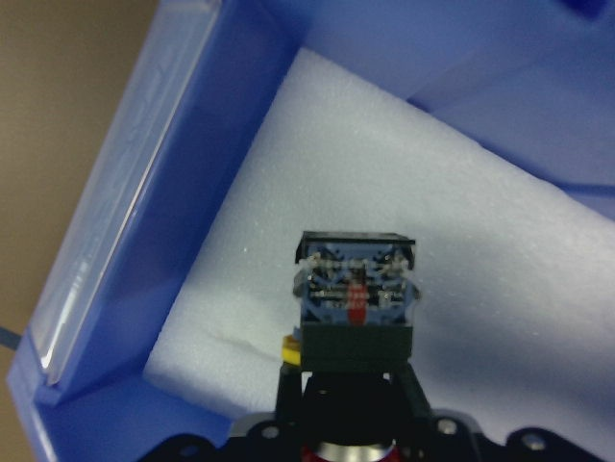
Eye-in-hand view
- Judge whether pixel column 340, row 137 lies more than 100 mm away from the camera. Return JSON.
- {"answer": true}
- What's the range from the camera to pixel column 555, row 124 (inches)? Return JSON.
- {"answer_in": 5.2}
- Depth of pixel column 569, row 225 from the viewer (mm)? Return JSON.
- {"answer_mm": 200}
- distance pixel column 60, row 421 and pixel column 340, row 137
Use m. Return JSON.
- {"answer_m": 0.160}
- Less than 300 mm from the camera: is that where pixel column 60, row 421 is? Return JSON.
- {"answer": true}
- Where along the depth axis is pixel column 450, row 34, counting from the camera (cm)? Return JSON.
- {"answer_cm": 11.2}
